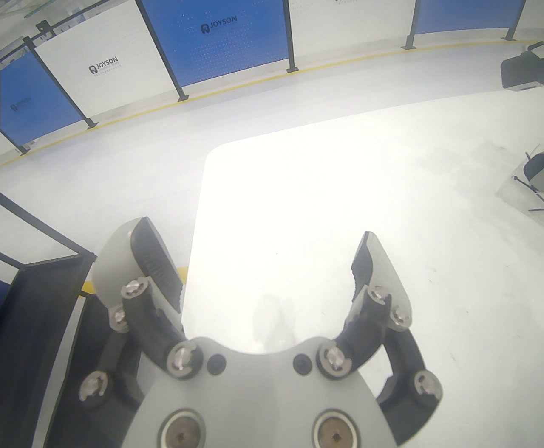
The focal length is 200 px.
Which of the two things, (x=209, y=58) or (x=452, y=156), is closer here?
(x=452, y=156)

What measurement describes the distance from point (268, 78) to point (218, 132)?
1202mm

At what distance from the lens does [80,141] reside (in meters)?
2.66

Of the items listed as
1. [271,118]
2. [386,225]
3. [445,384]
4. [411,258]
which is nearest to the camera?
[445,384]

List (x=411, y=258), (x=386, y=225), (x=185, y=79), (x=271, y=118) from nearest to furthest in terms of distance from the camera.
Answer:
(x=411, y=258) < (x=386, y=225) < (x=271, y=118) < (x=185, y=79)

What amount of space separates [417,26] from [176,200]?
3.33 m

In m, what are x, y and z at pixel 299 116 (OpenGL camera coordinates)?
(0.321, 0.989, -1.844)

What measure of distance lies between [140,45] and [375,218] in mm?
3160

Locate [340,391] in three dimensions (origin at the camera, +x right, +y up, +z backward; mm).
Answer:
(21, -48, -55)

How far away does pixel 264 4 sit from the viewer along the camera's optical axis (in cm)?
196.5

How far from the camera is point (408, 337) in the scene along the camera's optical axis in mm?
76

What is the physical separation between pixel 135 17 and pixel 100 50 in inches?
23.27

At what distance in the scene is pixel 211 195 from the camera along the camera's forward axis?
379 mm

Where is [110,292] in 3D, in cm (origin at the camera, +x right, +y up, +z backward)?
(-6.2, -2.7, -7.9)

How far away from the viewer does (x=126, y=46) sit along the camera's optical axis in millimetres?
2132

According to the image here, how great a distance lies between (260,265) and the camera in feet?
0.89

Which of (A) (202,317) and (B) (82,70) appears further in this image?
(B) (82,70)

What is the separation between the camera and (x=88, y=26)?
1923mm

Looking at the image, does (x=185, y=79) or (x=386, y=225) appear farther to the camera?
(x=185, y=79)

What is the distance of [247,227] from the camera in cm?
31.6

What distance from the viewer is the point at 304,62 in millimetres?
2479

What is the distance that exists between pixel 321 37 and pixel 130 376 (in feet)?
10.60

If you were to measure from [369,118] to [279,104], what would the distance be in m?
1.93
